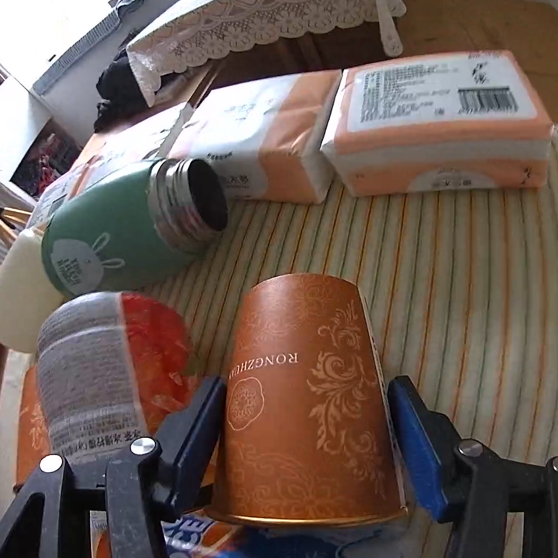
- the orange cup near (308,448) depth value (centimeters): 8.3
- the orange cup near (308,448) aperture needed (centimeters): 5.2
